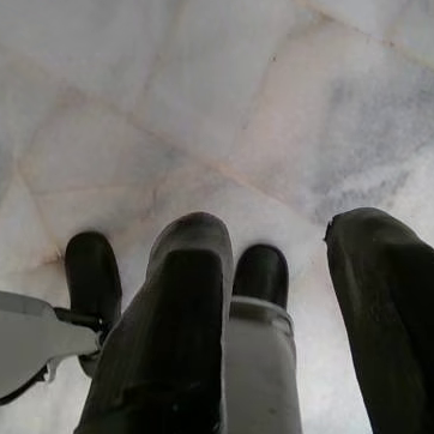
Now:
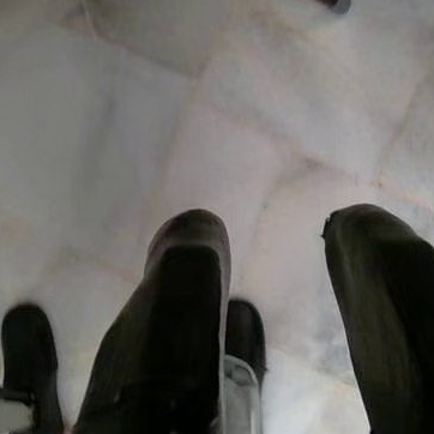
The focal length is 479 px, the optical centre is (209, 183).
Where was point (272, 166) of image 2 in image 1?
[285, 19]
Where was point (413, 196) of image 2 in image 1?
[423, 57]
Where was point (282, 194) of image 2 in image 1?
[292, 48]
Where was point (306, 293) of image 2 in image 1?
[307, 145]
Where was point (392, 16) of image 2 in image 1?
out of view
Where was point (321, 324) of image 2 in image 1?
[320, 176]
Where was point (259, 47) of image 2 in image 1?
out of view
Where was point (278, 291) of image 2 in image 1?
[280, 142]
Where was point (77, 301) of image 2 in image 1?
[81, 141]
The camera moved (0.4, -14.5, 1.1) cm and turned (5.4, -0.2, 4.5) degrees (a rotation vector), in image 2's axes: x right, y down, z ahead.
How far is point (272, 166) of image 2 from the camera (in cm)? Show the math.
Match in image 1: (285, 19)
Lens distortion: small
With the camera's turn undone = (285, 19) rotated by (-5.4, 0.2, -4.5) degrees = (274, 63)
Disparity in y = 63 - 166 = -103 px
Pixels from centre = 63 - 183 = -120 px
Depth = (focal length * move down - pixels from centre * move ahead) / disparity = (479 * (-14.5) - (-120) * 1.1) / (-103) = (-6945.5 - (-132)) / (-103) = -6813.5 / (-103) = 66.2 cm
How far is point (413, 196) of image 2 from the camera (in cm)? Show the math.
Match in image 1: (423, 57)
Lens distortion: small
With the camera's turn undone = (423, 57) rotated by (-5.4, 0.2, -4.5) degrees = (412, 88)
Disparity in y = 88 - 196 = -108 px
Pixels from centre = 88 - 183 = -95 px
Depth = (focal length * move down - pixels from centre * move ahead) / disparity = (479 * (-14.5) - (-95) * 1.1) / (-108) = (-6945.5 - (-104.5)) / (-108) = -6841 / (-108) = 63.3 cm
